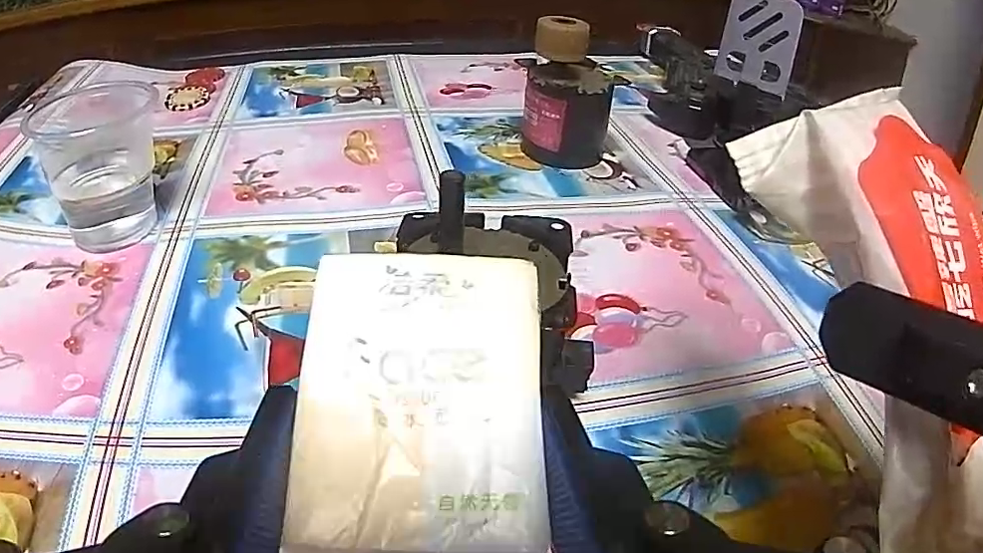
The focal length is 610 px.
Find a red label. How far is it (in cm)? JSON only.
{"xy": [926, 210], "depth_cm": 10.0}
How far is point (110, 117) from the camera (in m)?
0.285
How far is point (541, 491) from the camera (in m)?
0.103
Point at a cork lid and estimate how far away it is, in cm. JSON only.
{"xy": [560, 35], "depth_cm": 35.5}
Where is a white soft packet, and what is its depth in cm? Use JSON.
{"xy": [417, 475], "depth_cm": 10.3}
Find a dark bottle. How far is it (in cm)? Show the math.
Location: (566, 89)
Edge pixels: (526, 89), (611, 96)
Span in pixels = sqrt((611 - 526)**2 + (96 - 89)**2) = 85 px
Physical span ~ 5.5 cm
Depth = focal length * physical span / span in pixels = 610 * 5.5 / 85 = 39.5 cm
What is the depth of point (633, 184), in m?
0.376
